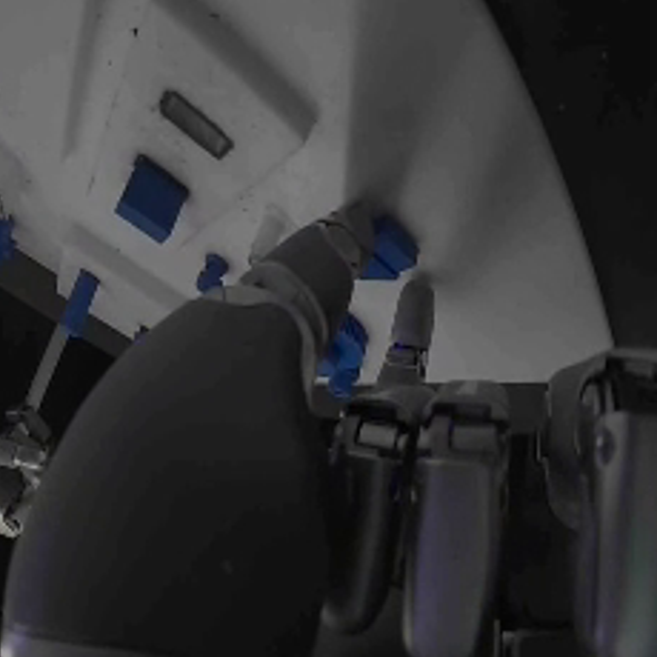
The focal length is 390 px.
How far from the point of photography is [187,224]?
159 mm

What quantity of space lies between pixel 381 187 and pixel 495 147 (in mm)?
39

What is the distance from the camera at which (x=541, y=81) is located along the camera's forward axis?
81 millimetres

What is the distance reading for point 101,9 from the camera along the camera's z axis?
0.085 metres

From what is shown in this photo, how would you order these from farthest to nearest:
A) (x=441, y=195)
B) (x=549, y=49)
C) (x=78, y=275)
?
(x=78, y=275) → (x=441, y=195) → (x=549, y=49)

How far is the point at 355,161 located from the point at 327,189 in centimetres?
1.7

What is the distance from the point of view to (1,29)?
0.270 feet

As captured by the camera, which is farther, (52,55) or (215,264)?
(215,264)

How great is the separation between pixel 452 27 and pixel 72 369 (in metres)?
1.578

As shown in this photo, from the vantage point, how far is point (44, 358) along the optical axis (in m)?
1.177

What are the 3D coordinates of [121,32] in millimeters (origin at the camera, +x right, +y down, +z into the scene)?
(-60, -72, 92)

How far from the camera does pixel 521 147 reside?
9.3cm

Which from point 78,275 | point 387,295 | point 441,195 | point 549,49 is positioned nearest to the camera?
point 549,49

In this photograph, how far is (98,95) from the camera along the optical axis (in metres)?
0.115

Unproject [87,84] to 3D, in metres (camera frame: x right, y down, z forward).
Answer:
(-0.085, -0.072, 0.111)

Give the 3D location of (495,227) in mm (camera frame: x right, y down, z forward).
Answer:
(55, -27, 119)

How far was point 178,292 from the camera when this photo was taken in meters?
0.251

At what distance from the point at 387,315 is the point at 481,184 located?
0.290 ft

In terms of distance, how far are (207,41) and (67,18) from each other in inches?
1.72

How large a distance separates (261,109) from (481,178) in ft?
0.210

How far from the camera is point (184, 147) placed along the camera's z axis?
116 mm

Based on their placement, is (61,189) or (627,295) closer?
(627,295)
